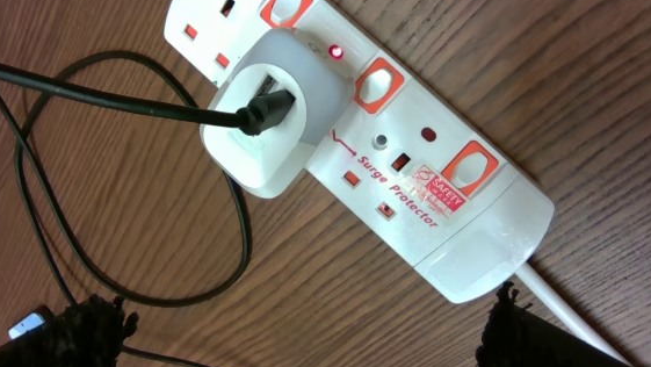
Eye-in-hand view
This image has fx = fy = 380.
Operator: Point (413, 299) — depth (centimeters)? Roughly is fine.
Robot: 22
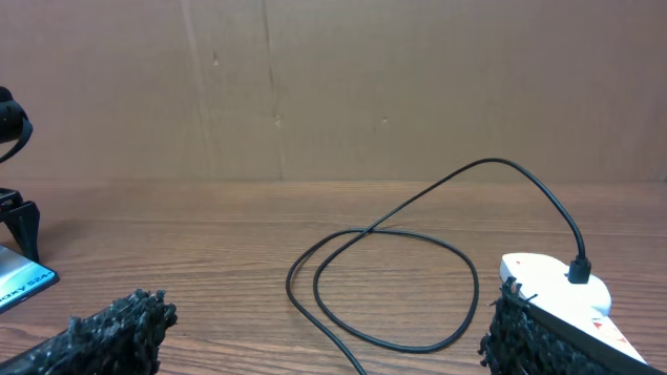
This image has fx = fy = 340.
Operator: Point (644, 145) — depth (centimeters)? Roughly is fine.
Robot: 56
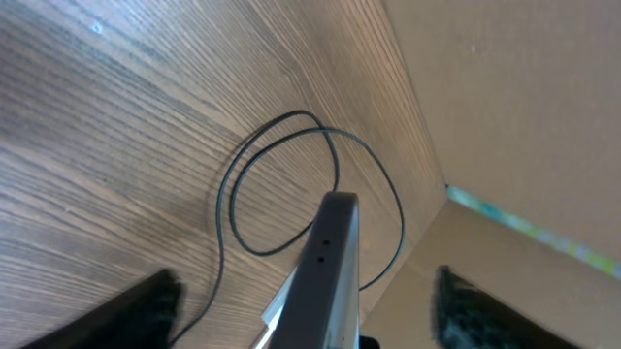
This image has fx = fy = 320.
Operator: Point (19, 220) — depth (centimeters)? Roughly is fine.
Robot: 25
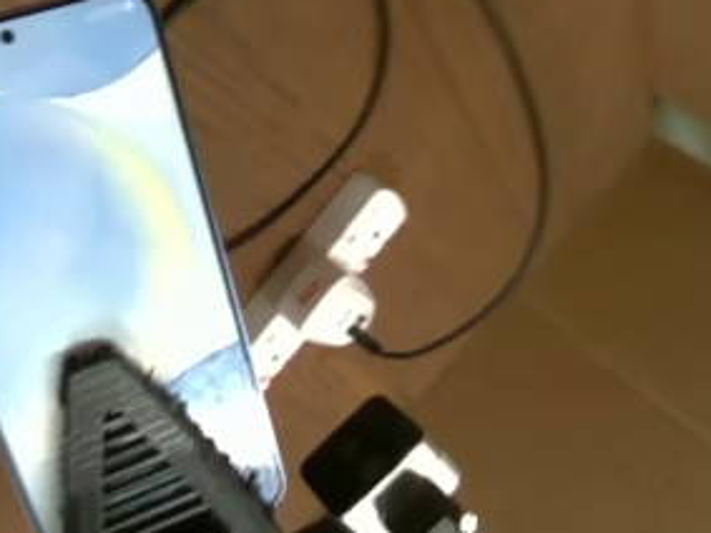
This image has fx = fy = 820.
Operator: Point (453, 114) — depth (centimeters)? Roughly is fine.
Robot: 59
